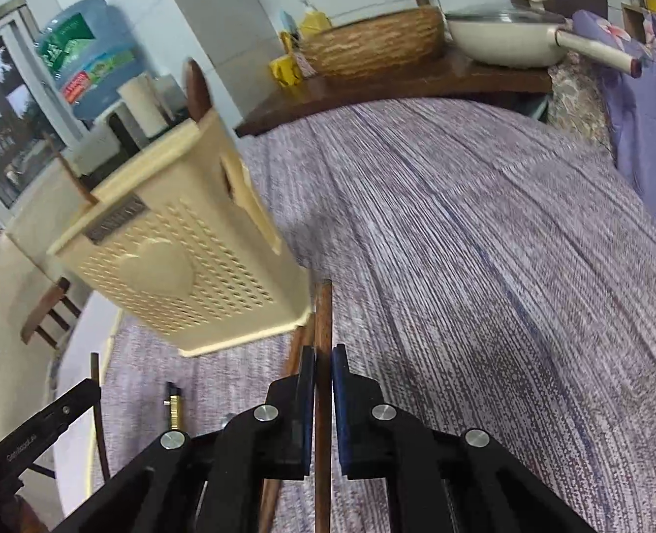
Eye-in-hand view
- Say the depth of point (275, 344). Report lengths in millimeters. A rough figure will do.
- Point (275, 344) lies at roughly 222 millimetres from the camera.
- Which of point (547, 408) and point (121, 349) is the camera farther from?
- Given point (547, 408) and point (121, 349), the farther one from the lens is point (121, 349).
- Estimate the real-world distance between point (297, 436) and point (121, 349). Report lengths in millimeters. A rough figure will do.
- Point (297, 436) and point (121, 349) sit about 329 millimetres from each other.
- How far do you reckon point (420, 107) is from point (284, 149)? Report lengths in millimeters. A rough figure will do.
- The straight-line distance between point (420, 107) and point (284, 149) is 230 millimetres.
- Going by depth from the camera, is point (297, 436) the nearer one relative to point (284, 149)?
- Yes.
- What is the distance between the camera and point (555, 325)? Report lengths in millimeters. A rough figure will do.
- Relative to the camera, point (555, 325) sits at a depth of 149 millimetres.
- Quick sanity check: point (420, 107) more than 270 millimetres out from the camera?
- Yes.
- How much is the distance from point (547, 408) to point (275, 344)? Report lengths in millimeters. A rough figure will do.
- From point (547, 408) to point (275, 344) it is 192 millimetres.
